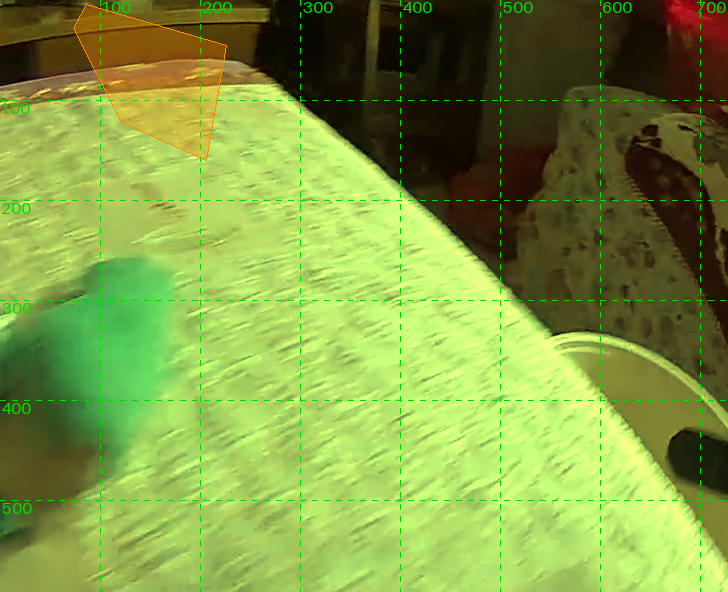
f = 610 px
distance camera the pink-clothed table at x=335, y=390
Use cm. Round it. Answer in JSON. {"value_cm": 29}
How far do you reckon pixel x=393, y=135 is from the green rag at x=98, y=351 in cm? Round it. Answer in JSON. {"value_cm": 136}
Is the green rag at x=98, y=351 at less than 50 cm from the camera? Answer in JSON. {"value": true}
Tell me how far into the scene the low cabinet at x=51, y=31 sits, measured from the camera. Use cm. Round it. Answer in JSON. {"value_cm": 114}
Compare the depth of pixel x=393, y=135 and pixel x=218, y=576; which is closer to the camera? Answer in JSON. {"value": "pixel x=218, y=576"}
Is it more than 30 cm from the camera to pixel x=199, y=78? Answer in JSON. {"value": true}
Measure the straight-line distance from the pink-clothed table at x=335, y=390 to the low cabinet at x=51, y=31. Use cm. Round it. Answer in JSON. {"value_cm": 127}
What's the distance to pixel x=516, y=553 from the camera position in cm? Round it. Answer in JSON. {"value_cm": 23}
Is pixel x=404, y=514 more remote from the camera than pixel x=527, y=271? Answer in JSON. {"value": false}
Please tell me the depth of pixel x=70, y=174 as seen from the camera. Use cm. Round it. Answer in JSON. {"value_cm": 43}
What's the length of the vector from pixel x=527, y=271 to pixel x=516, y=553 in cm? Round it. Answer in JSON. {"value_cm": 94}
